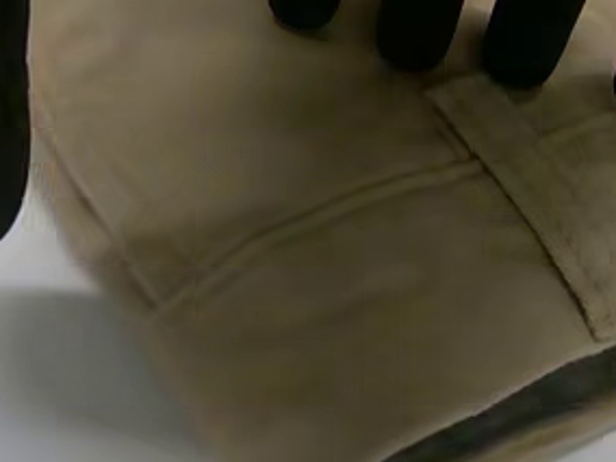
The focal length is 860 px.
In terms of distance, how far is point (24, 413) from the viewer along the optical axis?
5.60 inches

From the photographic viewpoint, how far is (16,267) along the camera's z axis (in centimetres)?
15.8

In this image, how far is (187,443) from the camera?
146 mm

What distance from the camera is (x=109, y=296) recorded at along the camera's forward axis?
0.15 meters

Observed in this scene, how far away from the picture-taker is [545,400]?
0.17m

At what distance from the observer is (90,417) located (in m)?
0.14

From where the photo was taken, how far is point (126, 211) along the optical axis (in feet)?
0.52

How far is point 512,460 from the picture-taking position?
6.25 inches

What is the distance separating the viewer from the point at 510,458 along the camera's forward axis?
15.9 centimetres
